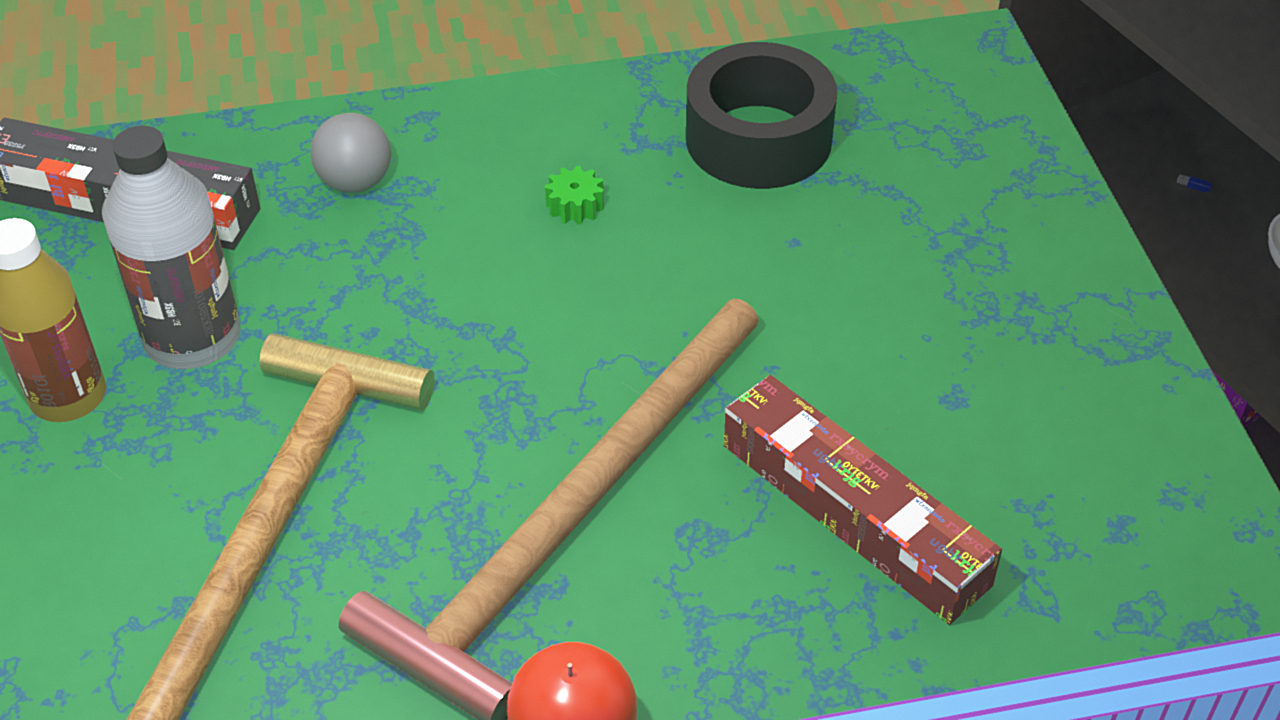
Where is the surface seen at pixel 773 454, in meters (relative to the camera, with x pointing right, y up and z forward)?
(0.081, -0.057, 1.067)

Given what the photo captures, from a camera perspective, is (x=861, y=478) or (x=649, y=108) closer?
(x=861, y=478)

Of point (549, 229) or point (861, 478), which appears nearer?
point (861, 478)

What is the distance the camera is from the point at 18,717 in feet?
3.218

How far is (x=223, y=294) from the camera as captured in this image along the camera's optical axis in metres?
1.135

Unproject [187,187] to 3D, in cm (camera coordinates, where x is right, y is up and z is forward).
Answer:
(-27.7, 10.5, 107.6)

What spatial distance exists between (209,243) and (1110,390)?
0.583 m

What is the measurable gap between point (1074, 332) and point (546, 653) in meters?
0.449

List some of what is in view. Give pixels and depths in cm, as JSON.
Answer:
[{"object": "box", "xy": [862, 499], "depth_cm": 103.2}, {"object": "hammer", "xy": [274, 501], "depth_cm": 105.1}]

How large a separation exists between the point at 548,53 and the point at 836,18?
0.453 metres

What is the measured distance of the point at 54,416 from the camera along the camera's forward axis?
3.675 ft

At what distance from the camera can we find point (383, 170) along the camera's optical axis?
4.091 ft

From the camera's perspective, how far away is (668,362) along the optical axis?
115.7 cm

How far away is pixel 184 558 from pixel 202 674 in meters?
0.092

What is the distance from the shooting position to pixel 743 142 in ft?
4.067

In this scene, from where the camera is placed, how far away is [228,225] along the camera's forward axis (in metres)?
1.210

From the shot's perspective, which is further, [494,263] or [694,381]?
[494,263]

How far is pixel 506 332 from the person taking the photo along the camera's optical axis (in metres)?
1.176
